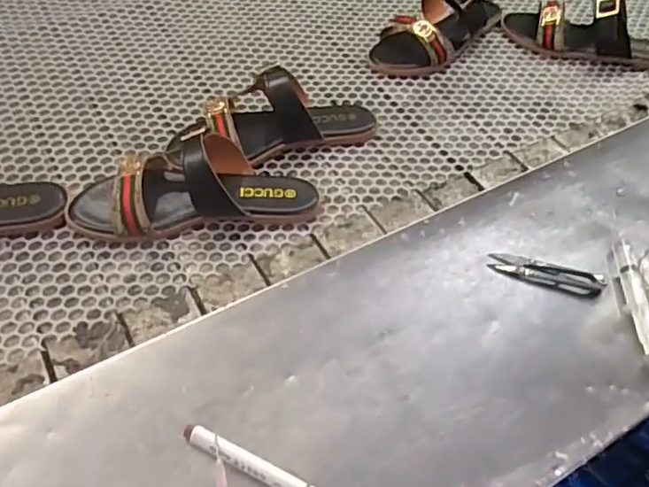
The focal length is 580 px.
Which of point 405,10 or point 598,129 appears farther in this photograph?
point 405,10

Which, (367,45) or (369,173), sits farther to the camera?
(367,45)

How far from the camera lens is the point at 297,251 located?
1.862 ft

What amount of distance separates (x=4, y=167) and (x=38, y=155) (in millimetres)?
36

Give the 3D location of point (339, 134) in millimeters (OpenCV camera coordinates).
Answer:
(17, -127, 666)

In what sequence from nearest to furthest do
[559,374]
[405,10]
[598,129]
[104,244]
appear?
1. [559,374]
2. [104,244]
3. [598,129]
4. [405,10]

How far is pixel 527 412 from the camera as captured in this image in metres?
0.442

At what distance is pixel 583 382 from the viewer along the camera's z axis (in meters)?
0.459

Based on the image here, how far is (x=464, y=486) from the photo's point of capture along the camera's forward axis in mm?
408

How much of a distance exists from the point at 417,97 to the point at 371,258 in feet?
0.984

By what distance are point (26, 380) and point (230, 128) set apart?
30.9 cm

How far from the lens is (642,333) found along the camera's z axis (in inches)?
19.05

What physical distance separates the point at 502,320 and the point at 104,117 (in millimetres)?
488

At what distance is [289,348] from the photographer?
464 mm

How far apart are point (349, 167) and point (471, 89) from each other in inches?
8.80

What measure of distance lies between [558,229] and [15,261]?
52.0 centimetres

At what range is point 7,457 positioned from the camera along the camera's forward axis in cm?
40.2

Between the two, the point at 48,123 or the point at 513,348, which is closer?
the point at 513,348

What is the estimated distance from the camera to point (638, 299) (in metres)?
0.504

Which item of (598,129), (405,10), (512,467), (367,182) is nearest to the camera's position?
(512,467)

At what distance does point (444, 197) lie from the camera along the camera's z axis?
0.623 m

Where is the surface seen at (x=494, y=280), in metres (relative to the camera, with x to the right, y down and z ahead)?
(0.154, 0.033, 0.522)

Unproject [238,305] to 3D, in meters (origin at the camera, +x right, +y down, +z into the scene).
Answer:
(-0.071, 0.052, 0.478)
